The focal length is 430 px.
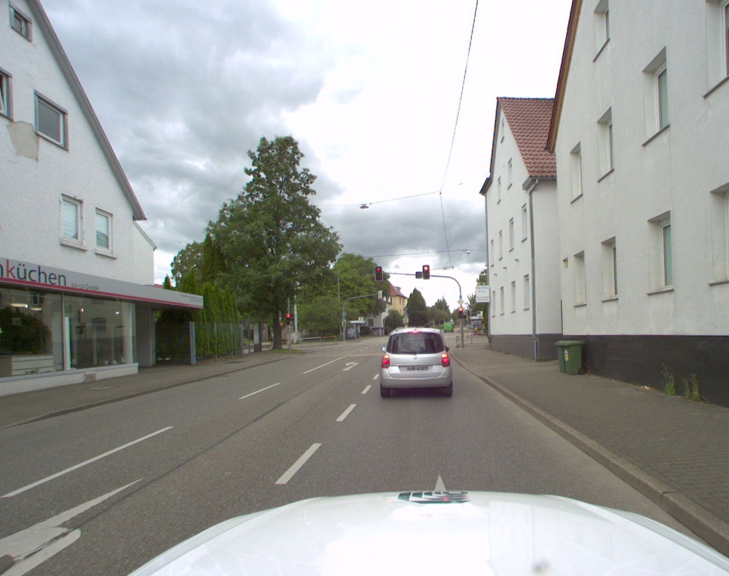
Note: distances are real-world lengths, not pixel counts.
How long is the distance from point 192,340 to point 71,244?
8353 millimetres

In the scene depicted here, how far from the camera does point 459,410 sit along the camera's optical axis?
757 centimetres

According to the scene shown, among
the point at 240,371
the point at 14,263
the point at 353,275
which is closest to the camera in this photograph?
the point at 14,263

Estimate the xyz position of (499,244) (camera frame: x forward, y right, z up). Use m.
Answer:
(22.72, 7.44, 2.31)

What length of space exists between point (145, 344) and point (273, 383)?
39.0 ft

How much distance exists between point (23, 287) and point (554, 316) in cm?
1701

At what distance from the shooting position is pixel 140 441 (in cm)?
664

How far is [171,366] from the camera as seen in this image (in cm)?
2235

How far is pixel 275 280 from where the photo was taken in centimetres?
3214

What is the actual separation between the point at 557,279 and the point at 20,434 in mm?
15767

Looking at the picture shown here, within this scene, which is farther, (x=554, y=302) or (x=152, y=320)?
(x=152, y=320)

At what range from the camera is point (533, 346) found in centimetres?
1598

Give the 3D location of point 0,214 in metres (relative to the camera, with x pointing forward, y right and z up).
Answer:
(13.20, -9.50, 1.81)

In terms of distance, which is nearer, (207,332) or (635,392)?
(635,392)

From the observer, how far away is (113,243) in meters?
17.6

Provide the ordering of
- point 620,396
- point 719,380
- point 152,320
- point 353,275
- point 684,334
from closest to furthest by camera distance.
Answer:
point 719,380
point 684,334
point 620,396
point 152,320
point 353,275

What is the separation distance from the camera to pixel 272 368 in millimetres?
20366

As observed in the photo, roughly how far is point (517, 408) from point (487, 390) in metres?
2.31

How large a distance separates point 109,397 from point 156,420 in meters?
4.42

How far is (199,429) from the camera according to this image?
717cm

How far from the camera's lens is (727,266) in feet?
20.2

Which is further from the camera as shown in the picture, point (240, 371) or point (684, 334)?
point (240, 371)

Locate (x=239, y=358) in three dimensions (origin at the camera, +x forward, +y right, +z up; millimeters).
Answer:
(27332, -7414, -4335)
